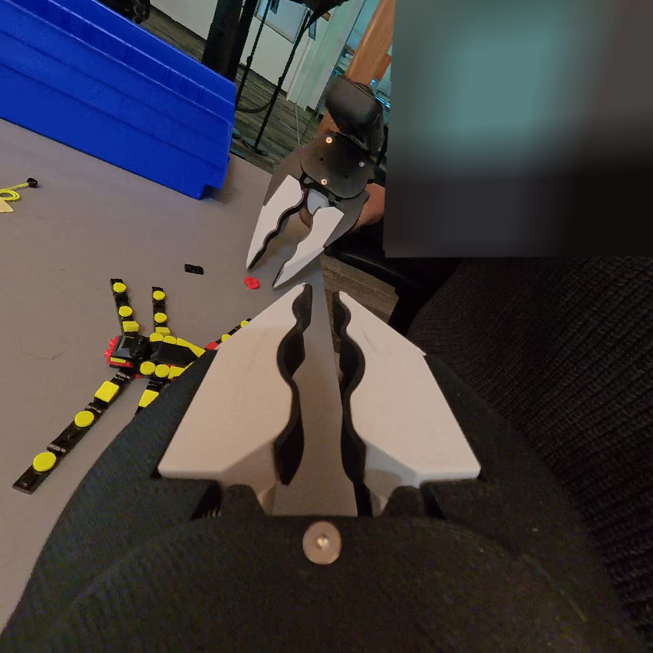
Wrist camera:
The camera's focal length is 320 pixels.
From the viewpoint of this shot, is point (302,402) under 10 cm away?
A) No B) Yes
A
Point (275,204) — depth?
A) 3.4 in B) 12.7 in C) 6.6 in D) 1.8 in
B
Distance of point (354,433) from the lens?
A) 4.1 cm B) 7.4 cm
B
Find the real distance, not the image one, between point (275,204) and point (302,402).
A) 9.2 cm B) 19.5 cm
B
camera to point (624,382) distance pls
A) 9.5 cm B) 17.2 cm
B
